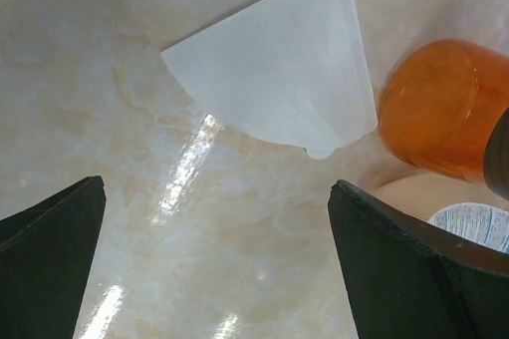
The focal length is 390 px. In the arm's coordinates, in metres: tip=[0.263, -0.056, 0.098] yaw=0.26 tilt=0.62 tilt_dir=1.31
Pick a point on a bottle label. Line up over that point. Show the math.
Bottle label: at (483, 224)
Spot straight below the gripper: (166, 127)
Gap right in the picture ≈ 0.208 m
Gap up in the picture ≈ -0.077 m
Picture right, in the arm's axes = (cos(yaw), sin(yaw)) = (cos(0.26), sin(0.26)) = (0.966, 0.257)
Picture up, in the arm's axes = (-sin(yaw), cos(yaw)) = (-0.257, 0.966)
Move = gap right × picture right + gap up × picture up = 0.208 × (0.966, 0.257) + (-0.077) × (-0.257, 0.966) = (0.221, -0.021) m
New position = tip + move = (0.263, -0.056) + (0.221, -0.021) = (0.484, -0.077) m
Distance to move = √(0.221² + (-0.021)²) = 0.222 m
Lined up to begin with (within 0.02 m)? 0.222 ≥ 0.02, so no
